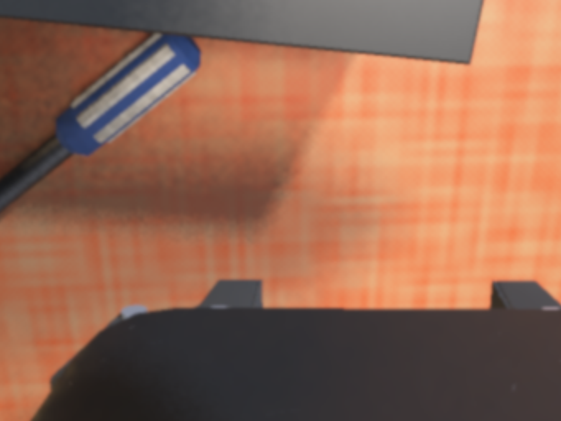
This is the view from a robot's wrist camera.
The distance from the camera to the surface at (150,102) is 231 mm.
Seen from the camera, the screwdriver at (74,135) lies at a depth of 232 mm.
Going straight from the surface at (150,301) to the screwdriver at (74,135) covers 70 mm.
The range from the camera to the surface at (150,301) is 274 mm.
